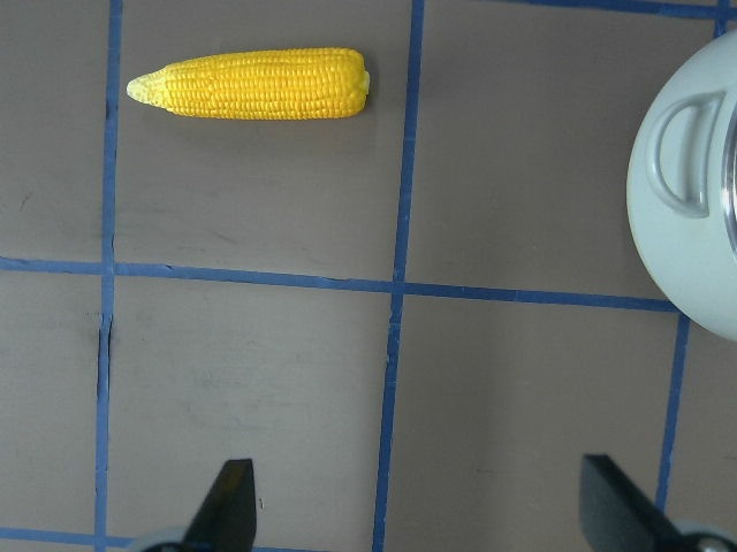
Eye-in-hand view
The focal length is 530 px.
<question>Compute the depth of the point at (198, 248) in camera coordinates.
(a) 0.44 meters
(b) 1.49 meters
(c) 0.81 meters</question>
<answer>(a)</answer>
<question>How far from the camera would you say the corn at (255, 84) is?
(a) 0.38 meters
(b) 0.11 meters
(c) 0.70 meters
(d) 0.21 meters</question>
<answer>(a)</answer>
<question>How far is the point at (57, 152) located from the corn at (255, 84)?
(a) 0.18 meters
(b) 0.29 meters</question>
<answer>(a)</answer>
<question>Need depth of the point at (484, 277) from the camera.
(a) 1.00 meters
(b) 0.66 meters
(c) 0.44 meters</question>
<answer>(c)</answer>
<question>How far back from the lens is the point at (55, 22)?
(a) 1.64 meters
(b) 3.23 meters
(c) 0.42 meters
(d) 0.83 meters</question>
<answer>(c)</answer>
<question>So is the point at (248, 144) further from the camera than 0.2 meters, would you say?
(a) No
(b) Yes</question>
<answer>(b)</answer>
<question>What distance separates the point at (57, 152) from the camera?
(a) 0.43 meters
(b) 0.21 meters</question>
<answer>(a)</answer>
